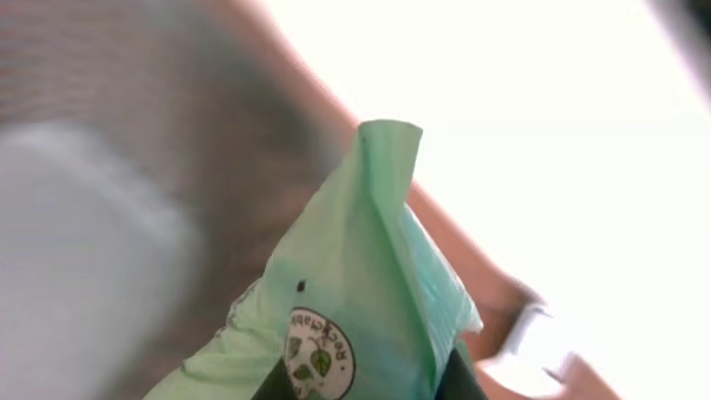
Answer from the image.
Tell me whether point (527, 283) is closer to the camera than point (133, 337). Return a boolean. False
Tell me whether point (589, 82) is closer to the camera than point (302, 168). Return a boolean. True
Tell me whether point (148, 121) is closer to the camera than point (566, 3). Return a boolean. False
Please compute the straight-line distance between point (133, 337) and point (527, 283). Give it in m. Use a full sentence. The distance separating point (133, 337) and point (527, 283) is roughly 0.601m.
Find the depth of point (129, 253). Give it in m. Use a full sentence. Looking through the camera, point (129, 253) is about 0.461m away.
Checking: how far is point (589, 82) from point (129, 253) in m? Use a full sentence. Going straight from point (589, 82) to point (129, 253) covers 0.521m.
I need the actual distance from point (148, 121) to point (302, 168), not the on-screen one. Give it in m. Use a full sentence. The vector from point (148, 121) to point (302, 168) has a length of 0.200m.
